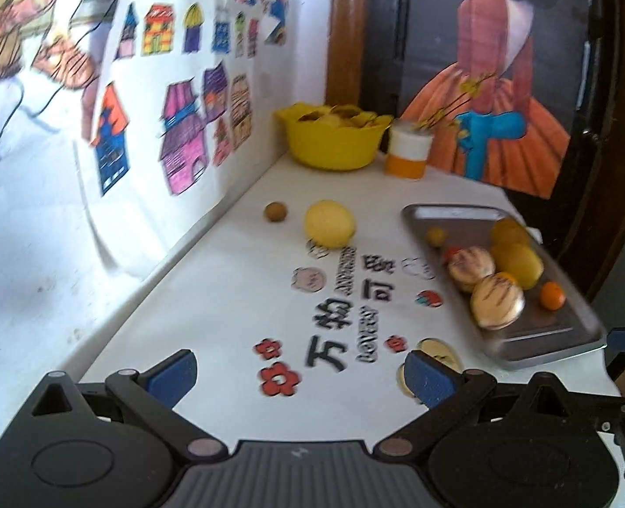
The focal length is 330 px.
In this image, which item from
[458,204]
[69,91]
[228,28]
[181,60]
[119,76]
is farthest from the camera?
[458,204]

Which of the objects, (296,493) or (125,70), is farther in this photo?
(125,70)

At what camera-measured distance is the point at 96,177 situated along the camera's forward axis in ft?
0.625

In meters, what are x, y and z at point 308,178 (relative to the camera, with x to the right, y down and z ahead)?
(-0.007, -0.130, 0.549)

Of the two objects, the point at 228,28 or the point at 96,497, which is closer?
the point at 96,497

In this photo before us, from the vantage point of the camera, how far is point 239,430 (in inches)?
7.39

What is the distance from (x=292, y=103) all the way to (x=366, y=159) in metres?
0.229

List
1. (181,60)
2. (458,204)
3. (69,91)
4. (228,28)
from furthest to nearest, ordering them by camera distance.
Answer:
(458,204) > (228,28) > (181,60) > (69,91)

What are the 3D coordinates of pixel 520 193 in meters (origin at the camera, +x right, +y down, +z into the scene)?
(0.693, -0.210, 0.909)

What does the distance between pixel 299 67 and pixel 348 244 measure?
1.536 feet

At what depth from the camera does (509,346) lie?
264 mm

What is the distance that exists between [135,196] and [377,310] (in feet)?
0.783

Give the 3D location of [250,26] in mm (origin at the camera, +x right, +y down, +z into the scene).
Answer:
(-82, -318, 364)

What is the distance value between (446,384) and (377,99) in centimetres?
89.2

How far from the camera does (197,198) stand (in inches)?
13.01

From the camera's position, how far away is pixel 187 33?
23.7 centimetres

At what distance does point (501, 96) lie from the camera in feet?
2.471

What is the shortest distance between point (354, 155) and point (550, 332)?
41.6 centimetres

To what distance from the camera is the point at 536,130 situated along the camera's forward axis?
2.564 feet

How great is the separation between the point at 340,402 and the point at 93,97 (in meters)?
0.279

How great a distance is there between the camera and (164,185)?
10.78 inches

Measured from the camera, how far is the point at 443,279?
13.38 inches

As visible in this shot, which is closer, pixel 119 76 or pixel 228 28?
pixel 119 76
